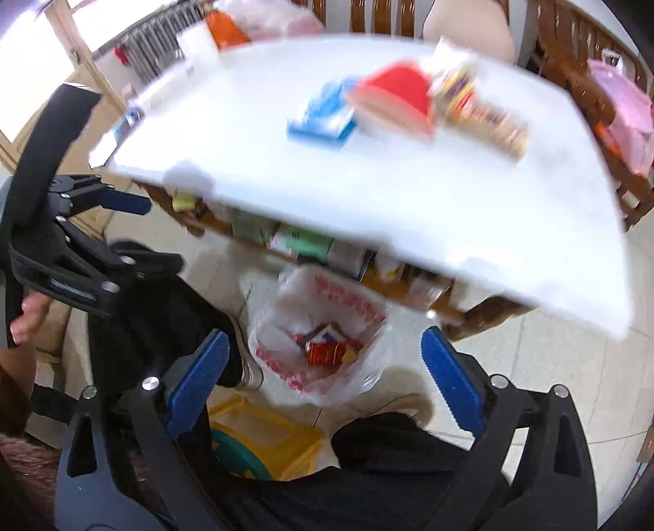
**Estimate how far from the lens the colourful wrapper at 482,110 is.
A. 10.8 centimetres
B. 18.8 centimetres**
B.

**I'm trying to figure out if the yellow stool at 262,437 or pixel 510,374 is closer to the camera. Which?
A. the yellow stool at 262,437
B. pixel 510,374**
A.

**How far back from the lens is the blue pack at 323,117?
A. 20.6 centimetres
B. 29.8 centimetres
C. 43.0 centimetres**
A.

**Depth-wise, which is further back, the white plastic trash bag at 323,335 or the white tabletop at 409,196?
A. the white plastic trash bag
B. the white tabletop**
A.

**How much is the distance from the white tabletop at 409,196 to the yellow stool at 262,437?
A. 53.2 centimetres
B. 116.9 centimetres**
A.

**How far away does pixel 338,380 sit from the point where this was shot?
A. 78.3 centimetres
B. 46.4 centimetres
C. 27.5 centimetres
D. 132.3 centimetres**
B.

